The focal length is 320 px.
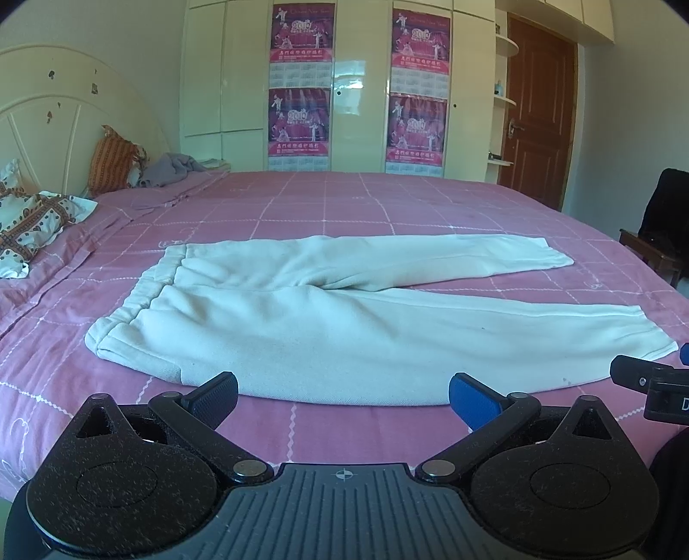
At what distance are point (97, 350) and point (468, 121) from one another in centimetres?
234.4

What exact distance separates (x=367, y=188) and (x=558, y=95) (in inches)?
105.29

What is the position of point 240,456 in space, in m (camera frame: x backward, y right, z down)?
(-0.066, -0.024, 0.036)

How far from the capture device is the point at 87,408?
0.233ft

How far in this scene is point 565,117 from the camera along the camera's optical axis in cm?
223.1

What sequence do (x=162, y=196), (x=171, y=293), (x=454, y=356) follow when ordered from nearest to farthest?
(x=454, y=356) < (x=171, y=293) < (x=162, y=196)

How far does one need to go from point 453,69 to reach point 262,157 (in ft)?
4.684

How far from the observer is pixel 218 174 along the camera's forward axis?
55.17 inches

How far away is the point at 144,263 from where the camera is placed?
56.0 cm

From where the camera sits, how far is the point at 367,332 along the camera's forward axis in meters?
0.372

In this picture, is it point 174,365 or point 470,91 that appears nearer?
point 174,365

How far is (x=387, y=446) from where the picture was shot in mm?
243

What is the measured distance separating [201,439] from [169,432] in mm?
13

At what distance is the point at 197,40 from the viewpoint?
1.445 meters

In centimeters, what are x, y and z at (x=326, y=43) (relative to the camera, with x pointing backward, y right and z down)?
(-157.9, -10.7, -160.5)

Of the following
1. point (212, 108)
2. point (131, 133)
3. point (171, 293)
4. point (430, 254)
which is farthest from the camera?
point (212, 108)

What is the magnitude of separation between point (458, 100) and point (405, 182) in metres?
1.144

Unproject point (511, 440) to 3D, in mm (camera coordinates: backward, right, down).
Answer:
(-72, 45, 37)

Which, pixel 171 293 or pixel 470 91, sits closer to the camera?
pixel 171 293

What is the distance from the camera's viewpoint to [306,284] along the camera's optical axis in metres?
0.459

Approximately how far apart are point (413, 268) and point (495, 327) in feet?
0.574

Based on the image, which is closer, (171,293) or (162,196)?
(171,293)

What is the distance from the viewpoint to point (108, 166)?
0.922 metres
